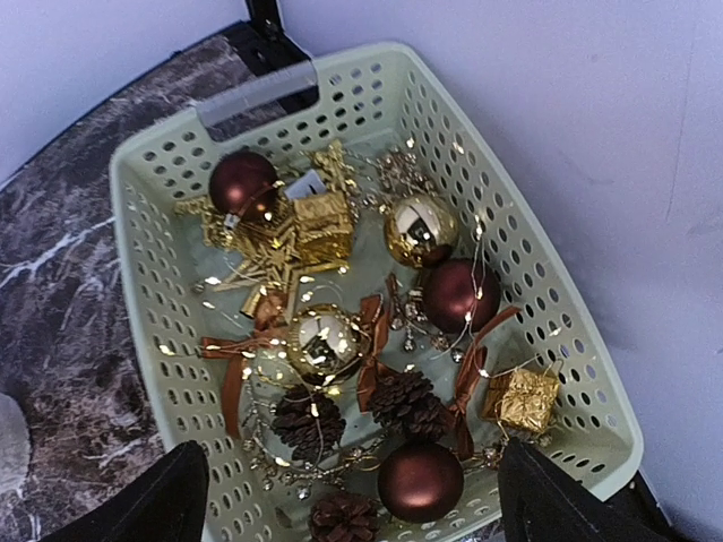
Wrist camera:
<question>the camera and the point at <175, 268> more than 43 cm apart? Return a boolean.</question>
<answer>false</answer>
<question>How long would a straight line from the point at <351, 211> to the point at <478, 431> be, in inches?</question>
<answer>Looks like 6.5 in.</answer>
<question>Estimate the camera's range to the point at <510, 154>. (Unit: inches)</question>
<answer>About 8.8 in from the camera.</answer>
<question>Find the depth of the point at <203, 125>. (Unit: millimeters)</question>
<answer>About 223 mm from the camera.</answer>
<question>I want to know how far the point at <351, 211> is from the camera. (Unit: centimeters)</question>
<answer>That's 25.8 cm.</answer>
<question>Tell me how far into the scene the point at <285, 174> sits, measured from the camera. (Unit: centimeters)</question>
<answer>It's roughly 28.5 cm from the lens.</answer>
